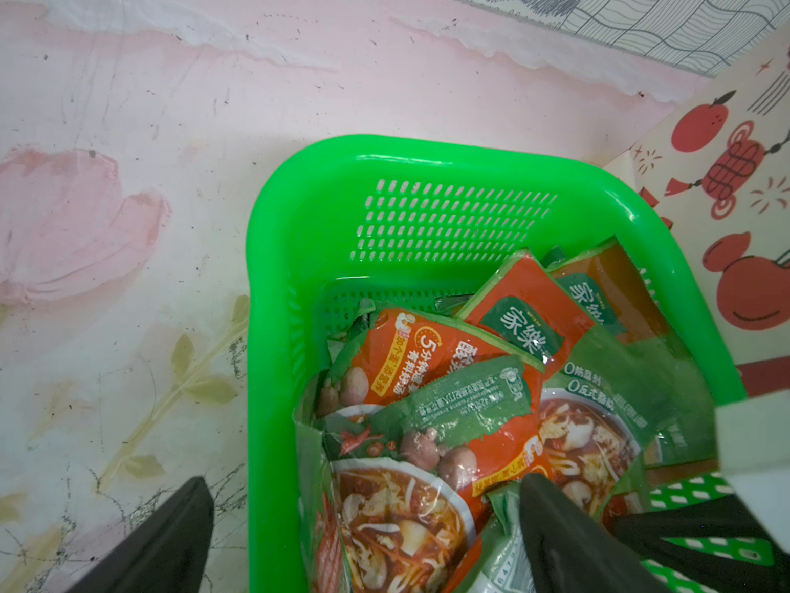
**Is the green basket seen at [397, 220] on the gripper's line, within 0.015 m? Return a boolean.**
False

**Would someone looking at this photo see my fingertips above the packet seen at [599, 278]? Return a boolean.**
False

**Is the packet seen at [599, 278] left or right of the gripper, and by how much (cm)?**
15.5 cm to the right

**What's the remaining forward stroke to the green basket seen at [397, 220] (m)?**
0.159 m

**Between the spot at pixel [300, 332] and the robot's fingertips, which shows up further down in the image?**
The robot's fingertips

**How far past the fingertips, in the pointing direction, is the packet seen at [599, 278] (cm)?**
14.7 cm

